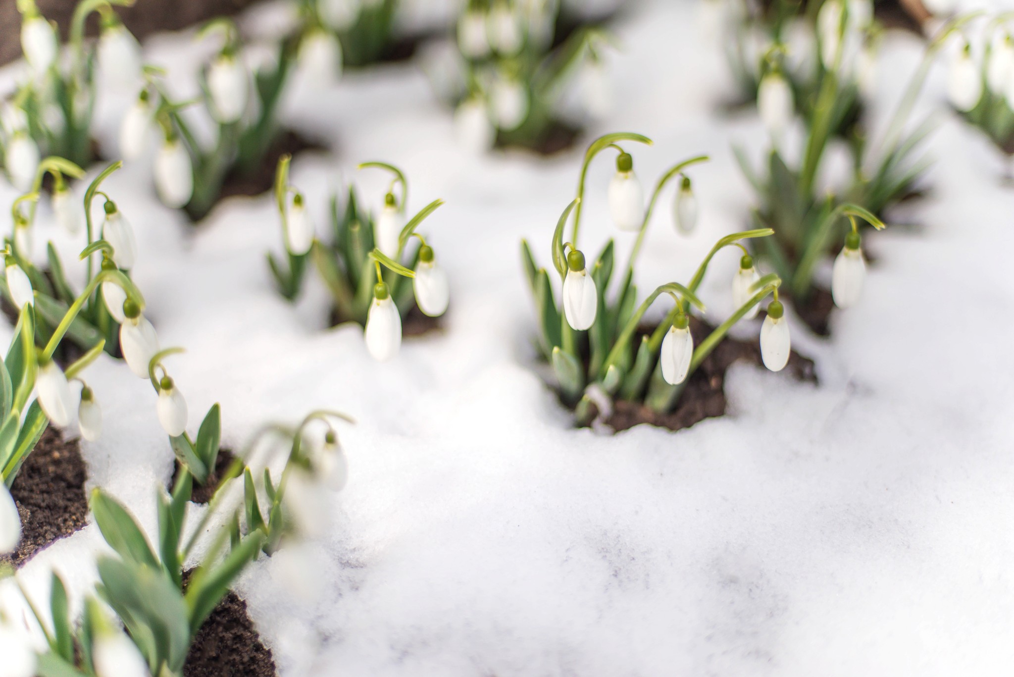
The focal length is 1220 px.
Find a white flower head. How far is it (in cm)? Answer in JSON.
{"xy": [626, 196], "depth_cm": 40.7}
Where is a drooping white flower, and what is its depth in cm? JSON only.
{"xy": [382, 326], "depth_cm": 39.6}
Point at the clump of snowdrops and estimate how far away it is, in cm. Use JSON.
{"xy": [619, 312], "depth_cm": 43.7}
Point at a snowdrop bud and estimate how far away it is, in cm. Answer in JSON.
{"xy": [579, 293], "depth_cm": 38.4}
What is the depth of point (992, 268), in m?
0.486
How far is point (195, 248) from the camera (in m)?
0.509
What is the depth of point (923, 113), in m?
0.550
